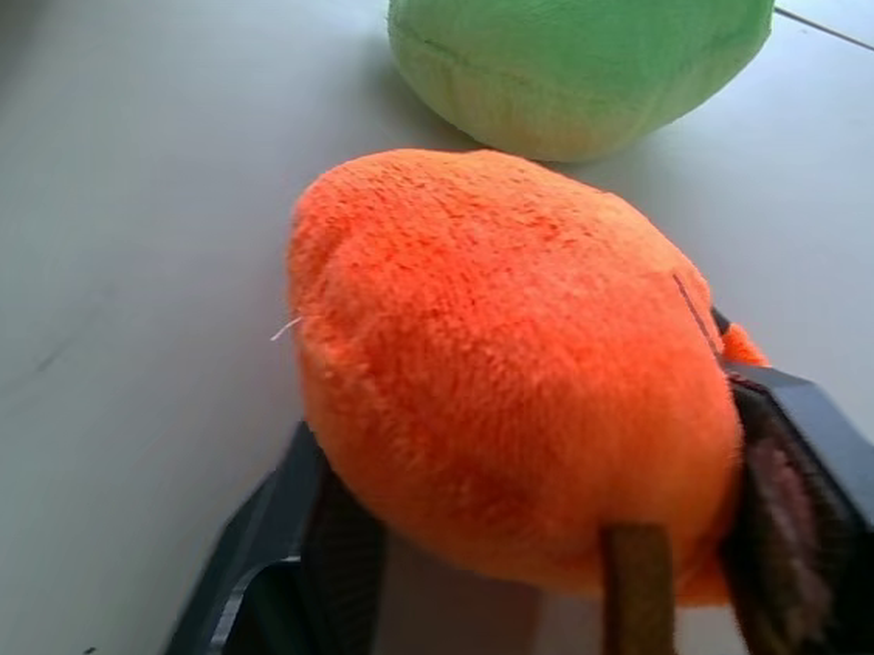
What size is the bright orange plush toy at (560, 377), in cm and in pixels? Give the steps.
Actual size ≈ 5.4 cm
Edges: (295, 332), (735, 407)
Apparent size = √((735 − 295)² + (407 − 332)²) = 446 px
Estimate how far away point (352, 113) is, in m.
0.15
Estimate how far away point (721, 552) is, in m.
0.08
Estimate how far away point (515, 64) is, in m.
0.12
